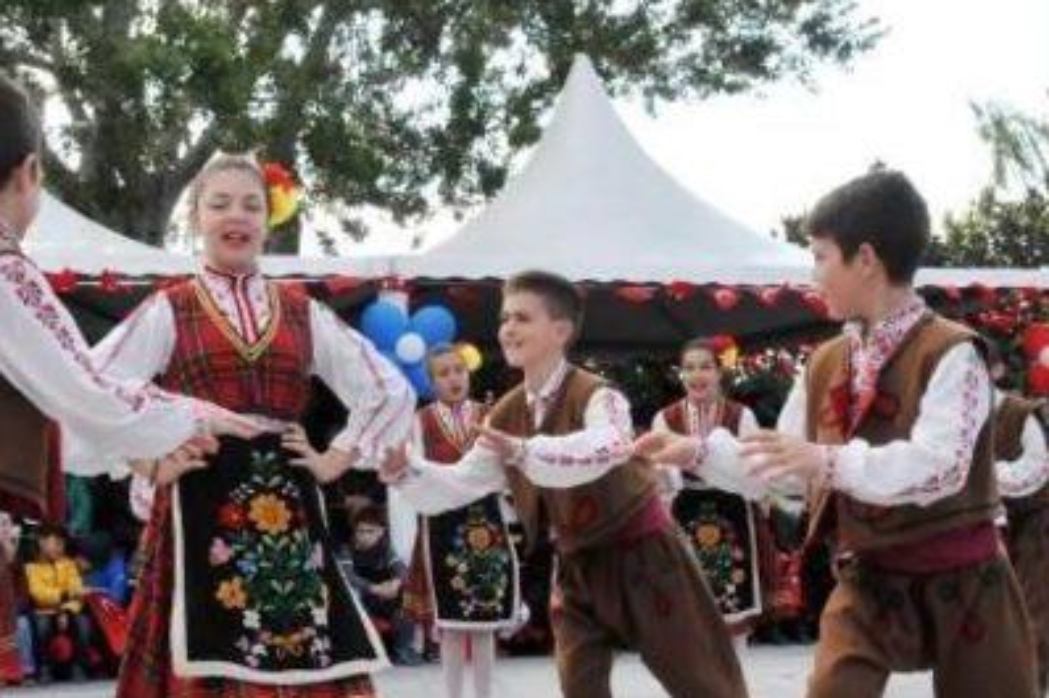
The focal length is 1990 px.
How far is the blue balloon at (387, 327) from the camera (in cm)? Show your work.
Edges: (404, 307), (377, 348)
True size ≈ 27.1 cm
Size in the image = √((404 - 377)² + (348 - 307)²) = 49 px
Distance = focal length × true size / size in the image = 1990 × 27.1 / 49 = 1100.6 cm
